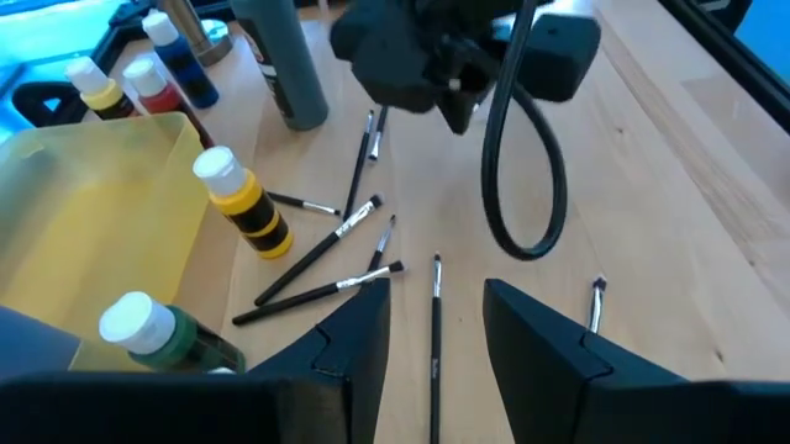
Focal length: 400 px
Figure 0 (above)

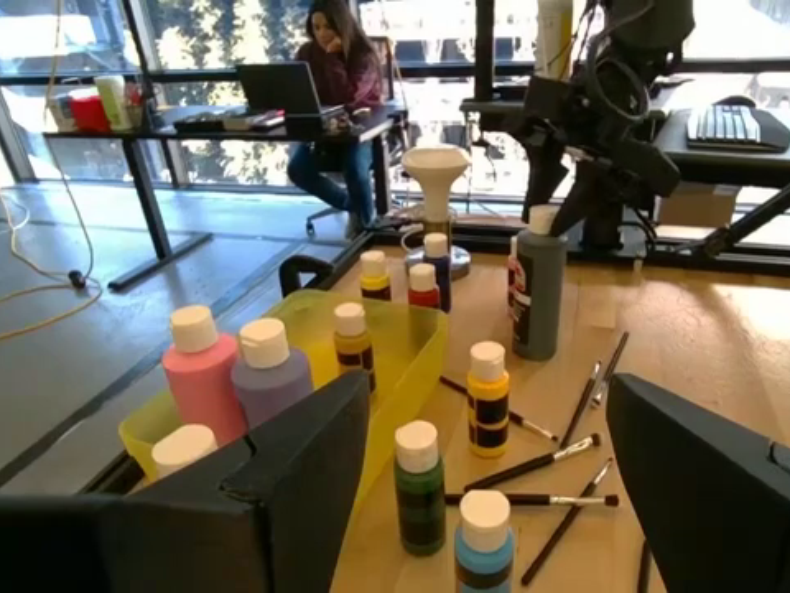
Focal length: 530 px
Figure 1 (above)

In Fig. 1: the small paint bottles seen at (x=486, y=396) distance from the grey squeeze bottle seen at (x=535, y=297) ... 15 centimetres.
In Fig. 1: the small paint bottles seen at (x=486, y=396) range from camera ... 42 centimetres.
